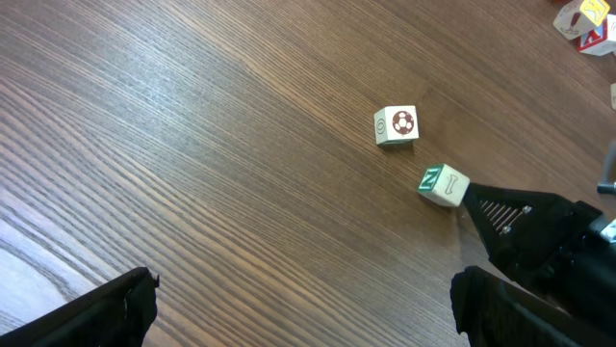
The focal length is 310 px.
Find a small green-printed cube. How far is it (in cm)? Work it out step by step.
Location: (444, 186)
Endpoints: (425, 175), (463, 195)
Apparent size = sqrt((463 - 425)^2 + (195 - 175)^2) = 43 px
Real size: about 3.8 cm
Distance = focal length * real size / apparent size = 310 * 3.8 / 43 = 27.4 cm
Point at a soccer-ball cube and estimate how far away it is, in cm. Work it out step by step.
Location: (397, 128)
Endpoints: (375, 126), (417, 122)
Apparent size = sqrt((417 - 375)^2 + (126 - 122)^2) = 42 px
Real size: about 3.6 cm
Distance = focal length * real size / apparent size = 310 * 3.6 / 42 = 26.6 cm
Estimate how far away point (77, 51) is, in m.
0.263
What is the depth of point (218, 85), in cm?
28.2
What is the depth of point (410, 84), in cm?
31.6
